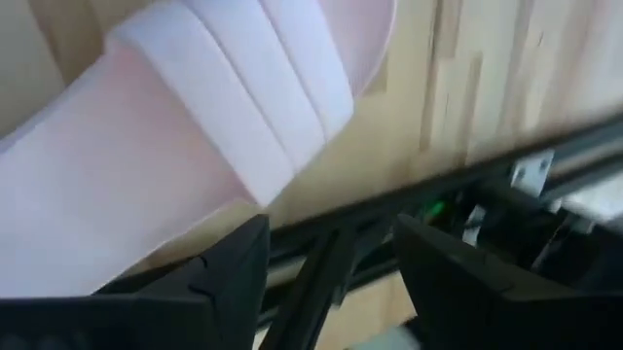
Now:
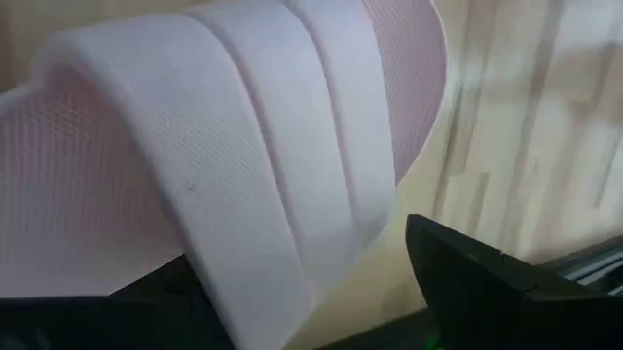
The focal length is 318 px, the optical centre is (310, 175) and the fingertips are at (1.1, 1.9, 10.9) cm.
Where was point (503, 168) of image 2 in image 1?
[500, 41]
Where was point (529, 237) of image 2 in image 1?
[536, 114]
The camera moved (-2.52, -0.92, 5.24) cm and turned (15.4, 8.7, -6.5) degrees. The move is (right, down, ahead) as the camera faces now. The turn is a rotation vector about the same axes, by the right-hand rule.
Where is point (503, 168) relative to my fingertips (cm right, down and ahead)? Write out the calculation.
In image 1: (500, 41)
Lens distortion: small
Corrected for the turn = (500, 41) rotated by (-15.4, -8.7, 6.5) degrees = (438, 156)
Disparity in x = 438 − 503 = -65 px
Pixels from centre = 438 − 310 = 128 px
Depth = (focal length × move right − pixels from centre × move ahead) / disparity = (318 × (-2.52) − 128 × 5.24) / (-65) = (-801.36 − 670.72) / (-65) = -1472.08 / (-65) = 22.6 cm
Right of the camera ≈ 13.9 cm
Down from the camera ≈ -0.5 cm
Offset = (right, down, depth) − fingertips = (13.9, -0.5, 22.6) − (1.1, 1.9, 10.9) = (12.8, -2.4, 11.7) cm
Would the fingertips close on that exact spot? no
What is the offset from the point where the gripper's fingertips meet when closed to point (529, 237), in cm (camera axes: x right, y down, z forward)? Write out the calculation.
In image 1: (536, 114)
Lens distortion: small
Corrected for the turn = (536, 114) rotated by (-15.4, -8.7, 6.5) degrees = (469, 223)
Disparity in x = 469 − 529 = -60 px
Pixels from centre = 469 − 310 = 159 px
Depth = (focal length × move right − pixels from centre × move ahead) / disparity = (318 × (-2.52) − 159 × 5.24) / (-60) = (-801.36 − 833.16) / (-60) = -1634.52 / (-60) = 27.2 cm
Right of the camera ≈ 19.0 cm
Down from the camera ≈ 5.4 cm
Offset = (right, down, depth) − fingertips = (19.0, 5.4, 27.2) − (1.1, 1.9, 10.9) = (17.9, 3.5, 16.3) cm
Would the fingertips close on that exact spot? no
